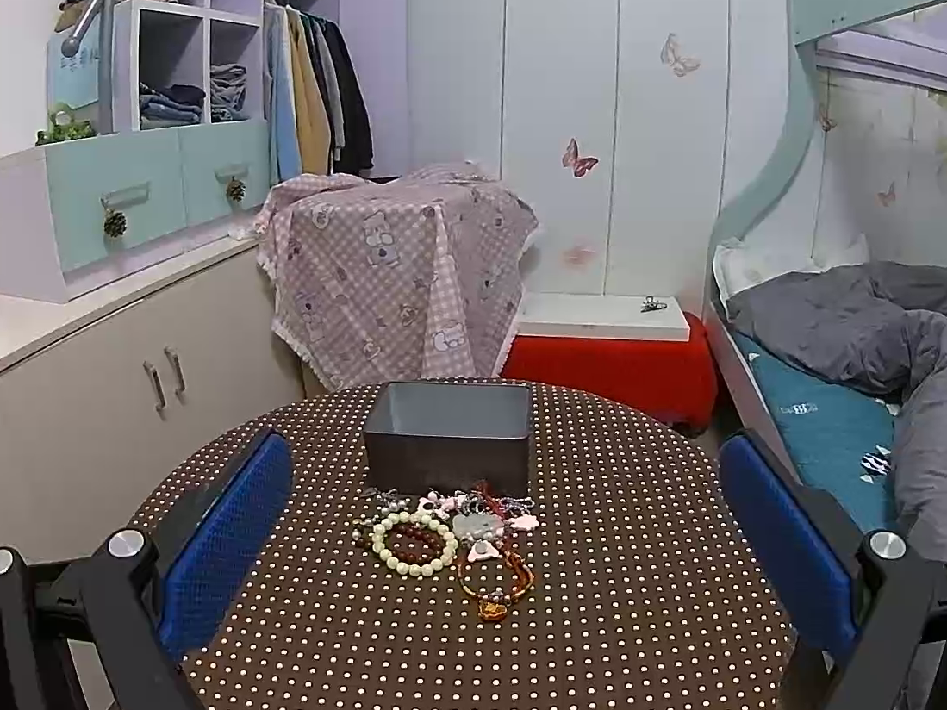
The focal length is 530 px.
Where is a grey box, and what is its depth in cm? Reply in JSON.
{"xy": [450, 439], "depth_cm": 42.7}
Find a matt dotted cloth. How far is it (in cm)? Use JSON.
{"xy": [592, 629], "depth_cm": 30.3}
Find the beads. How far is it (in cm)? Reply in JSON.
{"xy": [415, 543], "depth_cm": 39.1}
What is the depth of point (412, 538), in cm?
39.5
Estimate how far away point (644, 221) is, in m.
1.837
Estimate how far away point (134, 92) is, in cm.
85.6
